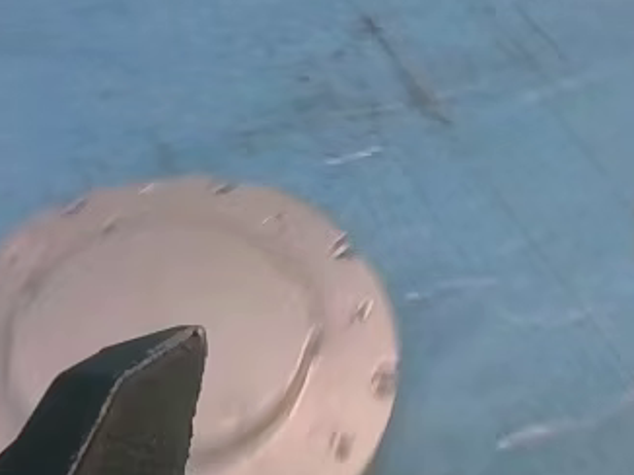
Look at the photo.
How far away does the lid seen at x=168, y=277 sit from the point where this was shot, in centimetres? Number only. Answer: 17.0
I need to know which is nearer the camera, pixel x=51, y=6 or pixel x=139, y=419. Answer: pixel x=139, y=419
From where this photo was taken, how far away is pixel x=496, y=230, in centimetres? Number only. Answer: 23.0
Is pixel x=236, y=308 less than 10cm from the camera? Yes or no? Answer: No.
